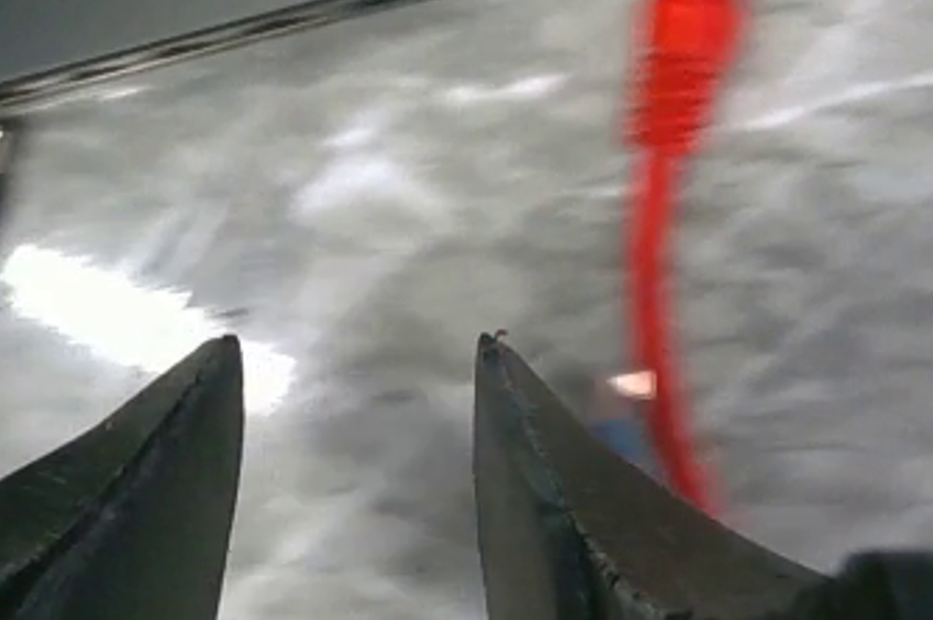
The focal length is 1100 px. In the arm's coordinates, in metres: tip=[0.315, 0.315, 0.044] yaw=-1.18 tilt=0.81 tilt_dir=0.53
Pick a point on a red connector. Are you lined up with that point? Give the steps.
Red connector: at (691, 23)
Where the gripper would land if lowered vertically: (389, 334)
Gap right in the picture ≈ 0.045 m
Gap up in the picture ≈ 0.047 m
Picture right, in the arm's axes = (cos(yaw), sin(yaw)) = (cos(-1.18), sin(-1.18)) = (0.381, -0.925)
Picture up, in the arm's axes = (-sin(yaw), cos(yaw)) = (0.925, 0.381)
Move = gap right × picture right + gap up × picture up = 0.045 × (0.381, -0.925) + 0.047 × (0.925, 0.381) = (0.061, -0.024) m
Goal = tip + move = (0.315, 0.315) + (0.061, -0.024) = (0.376, 0.291) m
Distance to move = √(0.061² + (-0.024)²) = 0.066 m
Lined up (within 0.02 m)? 0.066 ≥ 0.02, so no
